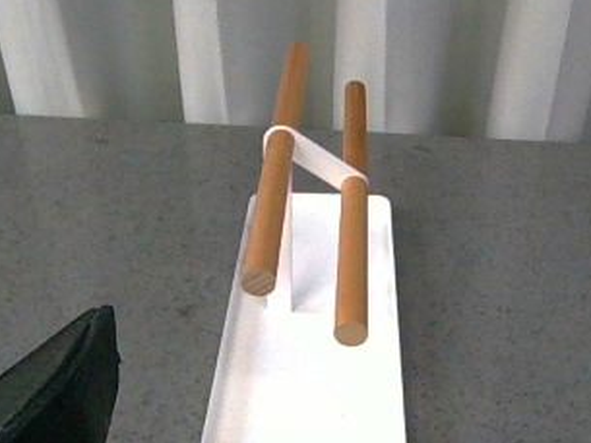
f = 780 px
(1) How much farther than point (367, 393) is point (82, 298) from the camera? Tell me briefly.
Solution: 0.077m, approximately.
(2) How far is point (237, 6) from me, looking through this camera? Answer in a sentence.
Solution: I'd estimate 0.663m.
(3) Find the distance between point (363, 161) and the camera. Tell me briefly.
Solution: Looks like 0.458m.
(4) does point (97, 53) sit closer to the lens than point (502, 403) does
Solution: No.
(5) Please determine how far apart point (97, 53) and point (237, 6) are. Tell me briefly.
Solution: Looks like 0.147m.
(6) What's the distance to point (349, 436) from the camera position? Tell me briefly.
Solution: Looks like 0.425m.
